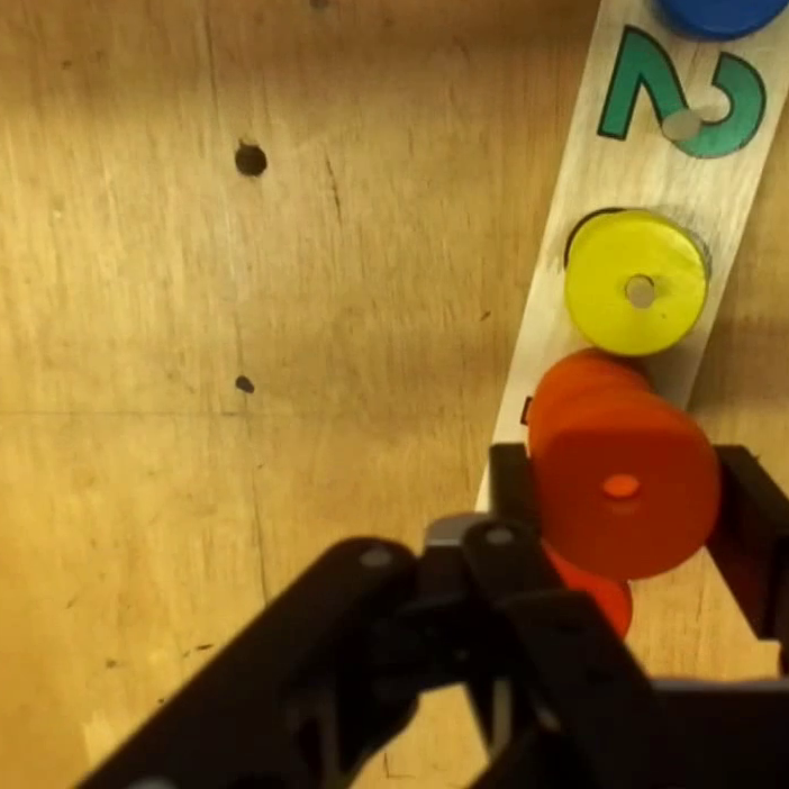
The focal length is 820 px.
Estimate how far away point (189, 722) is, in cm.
8.7
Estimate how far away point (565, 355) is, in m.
0.25
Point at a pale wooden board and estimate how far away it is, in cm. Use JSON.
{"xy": [632, 172], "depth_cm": 22.6}
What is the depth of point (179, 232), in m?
0.25
